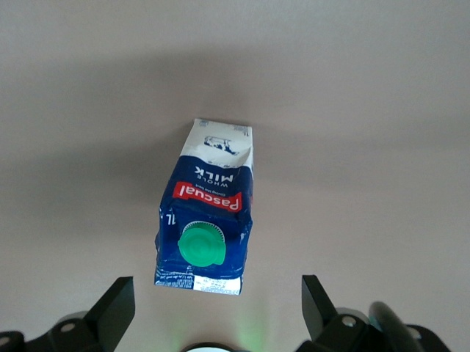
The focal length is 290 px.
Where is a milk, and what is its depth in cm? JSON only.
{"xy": [205, 220], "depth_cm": 21.0}
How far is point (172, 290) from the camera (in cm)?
51.0
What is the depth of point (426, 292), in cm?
51.7
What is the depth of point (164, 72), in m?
0.337
